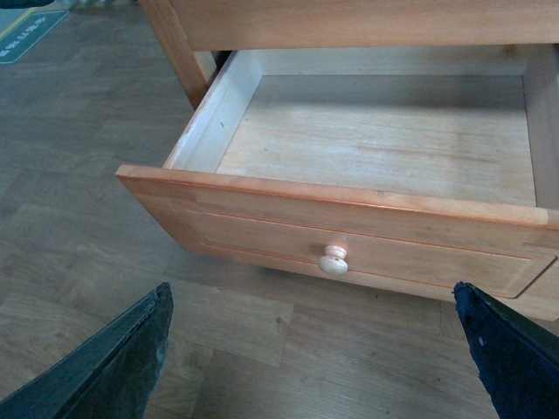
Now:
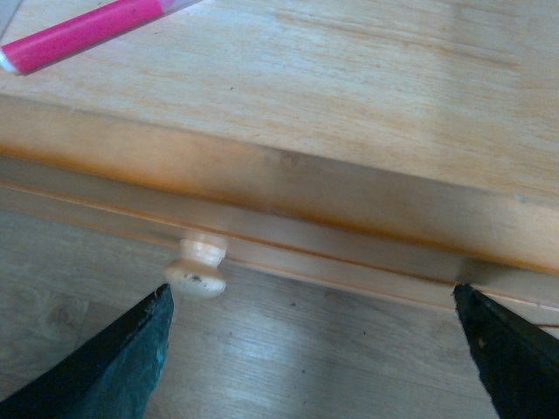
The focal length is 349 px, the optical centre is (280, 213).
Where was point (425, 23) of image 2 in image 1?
[441, 144]
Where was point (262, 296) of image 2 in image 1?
[348, 346]
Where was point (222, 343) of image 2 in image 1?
[317, 385]
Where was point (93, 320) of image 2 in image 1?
[216, 364]
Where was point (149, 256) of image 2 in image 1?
[258, 314]
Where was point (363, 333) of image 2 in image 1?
[438, 379]
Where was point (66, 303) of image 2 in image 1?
[196, 350]
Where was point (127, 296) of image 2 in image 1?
[241, 345]
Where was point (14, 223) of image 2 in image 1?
hidden
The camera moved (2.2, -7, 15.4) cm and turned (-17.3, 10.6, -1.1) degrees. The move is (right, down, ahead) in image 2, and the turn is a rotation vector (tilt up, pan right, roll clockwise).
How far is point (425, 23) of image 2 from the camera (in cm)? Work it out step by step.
Same point in image 1: (441, 144)
Lens distortion: small
Corrected for the turn = (441, 144) rotated by (17.3, -10.6, 1.1) degrees = (383, 36)
Parallax in x = 383 - 425 = -42 px
Pixels from centre = 383 - 280 = 103 px
Depth = (focal length * move right - pixels from centre * move ahead) / parallax = (349 * 2.2 - 103 * 15.4) / (-42) = (767.8 - 1586.2) / (-42) = -818.4 / (-42) = 19.5 cm
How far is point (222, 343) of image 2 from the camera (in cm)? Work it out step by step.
Same point in image 1: (317, 385)
Lens distortion: small
Corrected for the turn = (317, 385) rotated by (17.3, -10.6, 1.1) degrees = (249, 268)
Parallax in y = 268 - 343 = -75 px
Pixels from centre = 268 - 213 = 55 px
Depth = (focal length * move down - pixels from centre * move ahead) / parallax = (349 * (-7) - 55 * 15.4) / (-75) = (-2443 - 847) / (-75) = -3290 / (-75) = 43.9 cm
